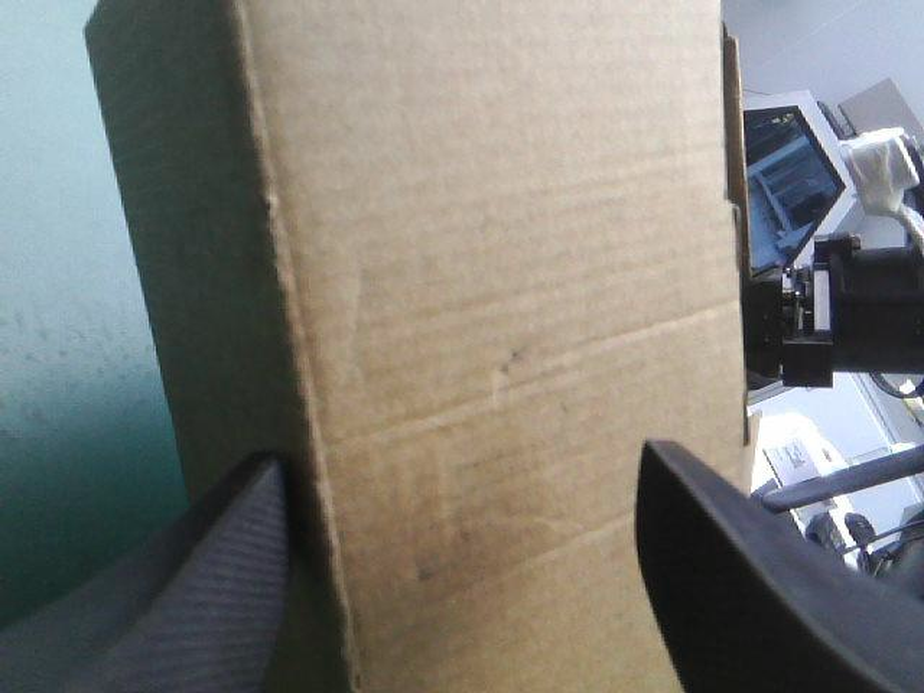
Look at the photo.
1. How do I get my jaws over to the box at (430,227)? Need all three directions.
The end effector reaches the box with its fingertips after moving 0.2 inches to the left, 1.7 inches up and 0.6 inches forward.
